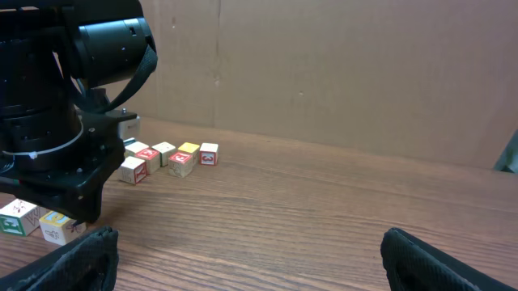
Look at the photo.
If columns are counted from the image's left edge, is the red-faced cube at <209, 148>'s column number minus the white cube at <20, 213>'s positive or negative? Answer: Positive
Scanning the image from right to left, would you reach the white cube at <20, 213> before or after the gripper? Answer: After
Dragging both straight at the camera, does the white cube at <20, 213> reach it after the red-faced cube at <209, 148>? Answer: No
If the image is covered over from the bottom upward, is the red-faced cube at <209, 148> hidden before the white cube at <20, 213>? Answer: No
